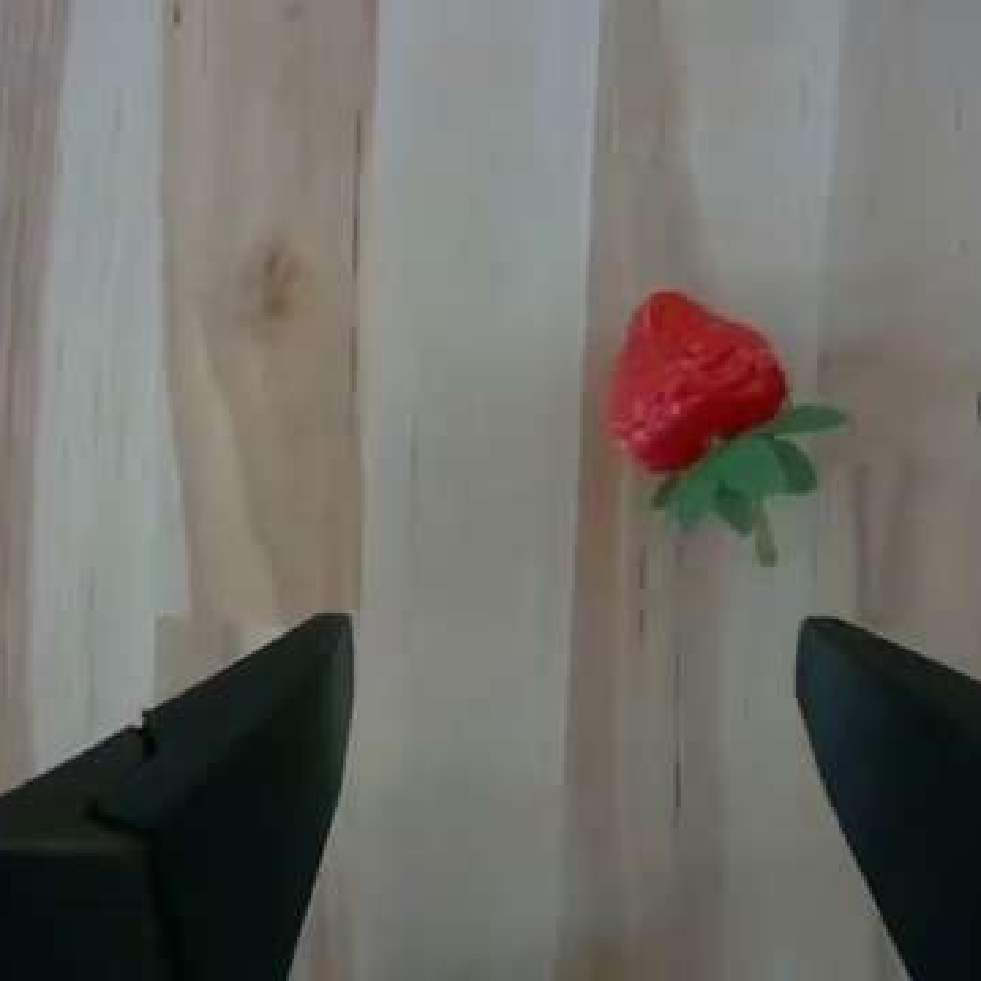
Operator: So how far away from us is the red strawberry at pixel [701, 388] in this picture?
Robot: 6.0 in.
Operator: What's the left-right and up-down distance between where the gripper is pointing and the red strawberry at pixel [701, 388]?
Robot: 1.0 in right and 0.8 in up in the tool frame.
